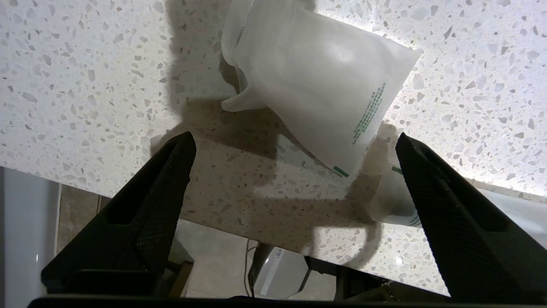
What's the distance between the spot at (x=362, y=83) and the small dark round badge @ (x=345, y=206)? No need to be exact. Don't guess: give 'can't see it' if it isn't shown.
can't see it
For this image, determine the depth of the spot at (x=416, y=24). No need to be exact.
about 13 cm
